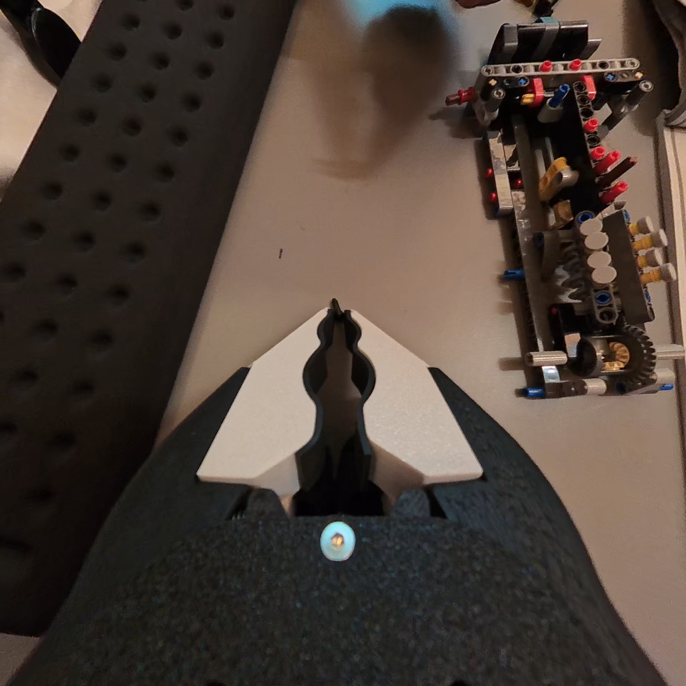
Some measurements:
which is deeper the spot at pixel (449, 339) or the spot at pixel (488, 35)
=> The spot at pixel (488, 35), it's more distant.
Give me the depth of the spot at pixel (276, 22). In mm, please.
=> 175 millimeters.
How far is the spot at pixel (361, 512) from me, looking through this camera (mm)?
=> 136 millimeters from the camera.
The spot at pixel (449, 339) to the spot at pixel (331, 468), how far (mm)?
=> approx 91 millimeters
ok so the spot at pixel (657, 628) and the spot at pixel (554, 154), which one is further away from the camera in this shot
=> The spot at pixel (554, 154) sits farther back.
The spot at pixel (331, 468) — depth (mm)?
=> It's 140 millimeters away.
